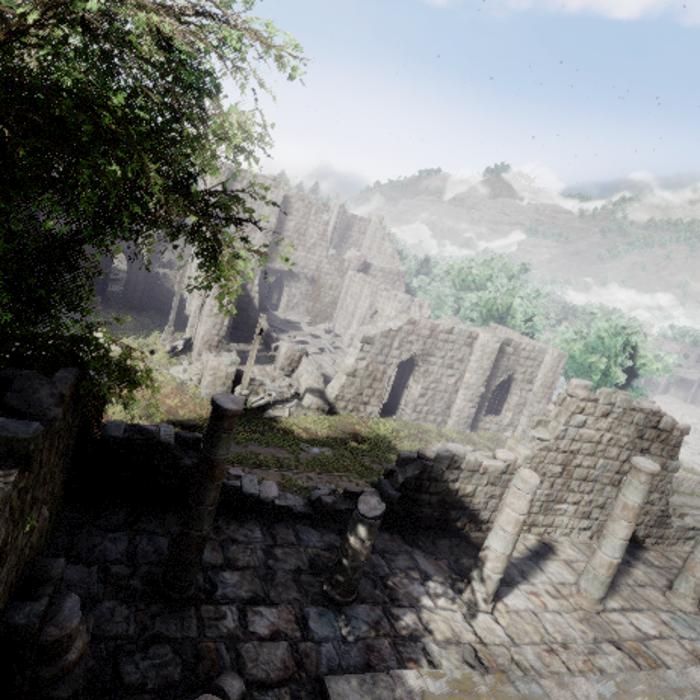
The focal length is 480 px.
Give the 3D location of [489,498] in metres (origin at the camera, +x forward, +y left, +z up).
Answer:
(14.84, -3.89, -4.18)

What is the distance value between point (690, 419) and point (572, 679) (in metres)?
65.5

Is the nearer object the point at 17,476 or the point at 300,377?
the point at 17,476

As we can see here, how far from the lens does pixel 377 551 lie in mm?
12709

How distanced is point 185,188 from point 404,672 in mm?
8865

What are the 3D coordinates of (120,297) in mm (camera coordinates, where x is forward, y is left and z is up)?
(39947, 20070, 4657)

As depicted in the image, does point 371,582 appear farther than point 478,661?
Yes

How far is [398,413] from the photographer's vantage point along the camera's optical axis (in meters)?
28.4

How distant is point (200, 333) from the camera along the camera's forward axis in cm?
2688

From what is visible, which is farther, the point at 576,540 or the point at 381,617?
the point at 576,540

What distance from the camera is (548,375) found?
30220mm

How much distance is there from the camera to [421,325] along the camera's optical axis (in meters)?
26.3

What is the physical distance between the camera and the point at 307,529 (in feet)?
41.3

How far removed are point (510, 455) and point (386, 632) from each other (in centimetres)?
648

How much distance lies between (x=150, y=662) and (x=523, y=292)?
37614 mm

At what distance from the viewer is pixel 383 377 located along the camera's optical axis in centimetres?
2647

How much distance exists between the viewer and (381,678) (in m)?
8.87

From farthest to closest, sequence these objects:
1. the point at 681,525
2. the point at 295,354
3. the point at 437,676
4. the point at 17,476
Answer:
the point at 295,354 → the point at 681,525 → the point at 437,676 → the point at 17,476

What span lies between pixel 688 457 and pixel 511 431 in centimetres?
3562

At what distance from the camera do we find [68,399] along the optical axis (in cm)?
585

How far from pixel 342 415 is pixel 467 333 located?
8303mm

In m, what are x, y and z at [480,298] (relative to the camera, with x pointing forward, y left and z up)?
(39.02, -9.98, 4.21)

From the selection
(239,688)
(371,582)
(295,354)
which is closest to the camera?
(239,688)
